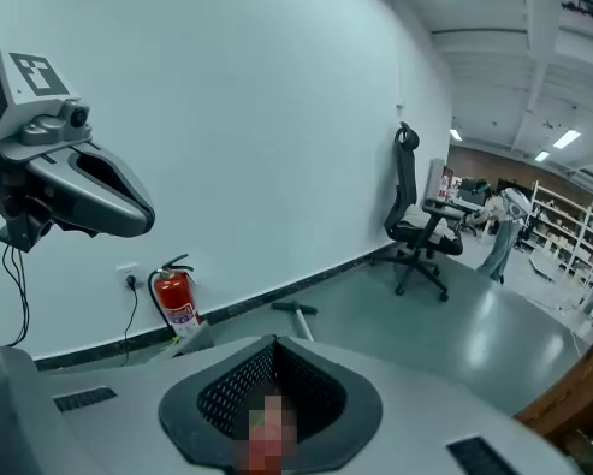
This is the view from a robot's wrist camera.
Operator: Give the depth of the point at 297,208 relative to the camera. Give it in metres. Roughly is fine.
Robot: 0.93
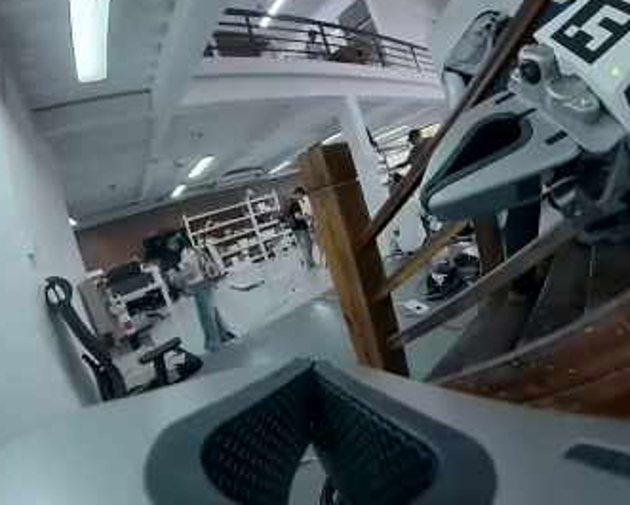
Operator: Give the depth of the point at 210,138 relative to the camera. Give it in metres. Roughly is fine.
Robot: 4.20
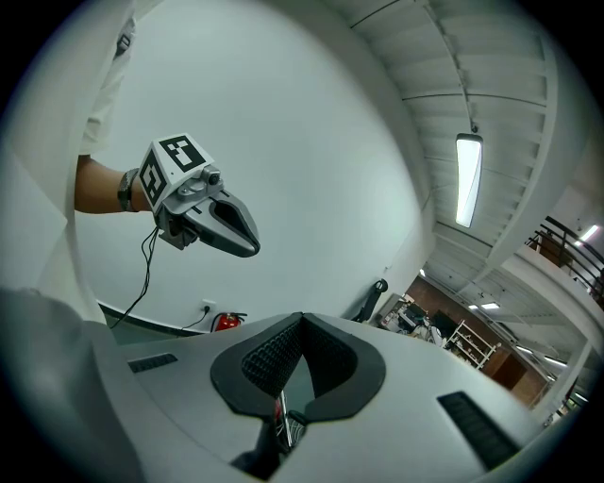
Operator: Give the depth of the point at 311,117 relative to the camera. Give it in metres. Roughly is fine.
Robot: 0.61
